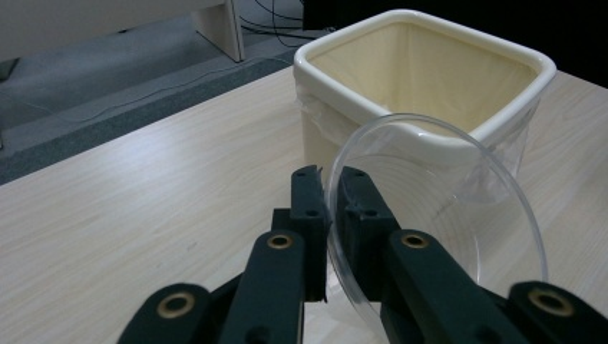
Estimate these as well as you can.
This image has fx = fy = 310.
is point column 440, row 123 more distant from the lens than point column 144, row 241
no
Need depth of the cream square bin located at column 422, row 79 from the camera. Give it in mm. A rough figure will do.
around 330 millimetres
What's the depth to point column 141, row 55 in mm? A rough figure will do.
around 1899 millimetres
